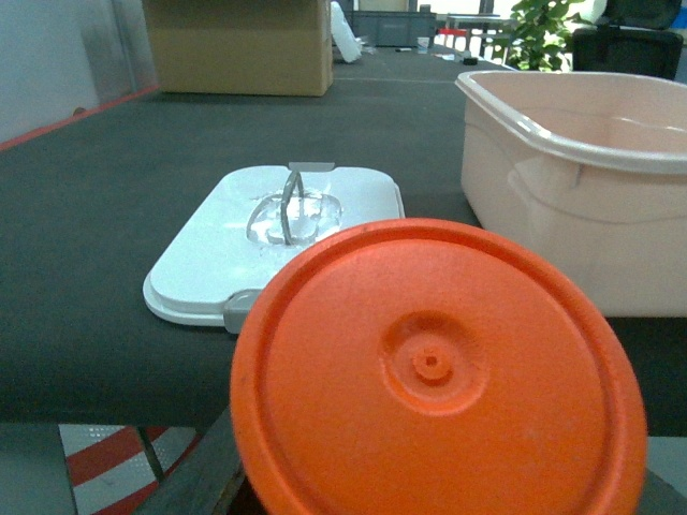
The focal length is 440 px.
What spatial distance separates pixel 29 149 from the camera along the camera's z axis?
742 millimetres

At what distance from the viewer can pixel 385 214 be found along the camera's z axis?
49.7 centimetres

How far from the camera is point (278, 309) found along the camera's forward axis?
6.5 centimetres

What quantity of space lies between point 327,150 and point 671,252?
22.30 inches

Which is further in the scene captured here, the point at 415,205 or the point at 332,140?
the point at 332,140

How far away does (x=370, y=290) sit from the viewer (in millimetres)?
67

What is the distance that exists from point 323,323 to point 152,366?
0.973ft

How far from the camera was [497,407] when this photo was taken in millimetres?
63

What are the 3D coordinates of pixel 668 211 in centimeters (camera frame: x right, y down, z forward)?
(20.4, -3.6, 27.3)

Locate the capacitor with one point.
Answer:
[440,376]

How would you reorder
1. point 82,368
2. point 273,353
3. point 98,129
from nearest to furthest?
point 273,353 → point 82,368 → point 98,129

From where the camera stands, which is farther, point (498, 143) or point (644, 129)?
point (644, 129)

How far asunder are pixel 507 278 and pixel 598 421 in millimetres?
24

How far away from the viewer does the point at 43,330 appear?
339 mm

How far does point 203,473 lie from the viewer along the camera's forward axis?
0.065 m

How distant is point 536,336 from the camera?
65mm

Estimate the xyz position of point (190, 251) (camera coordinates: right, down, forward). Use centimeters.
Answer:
(-15.4, -1.5, 41.9)

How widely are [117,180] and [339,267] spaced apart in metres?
0.651

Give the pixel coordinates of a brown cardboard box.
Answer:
[242, 47]
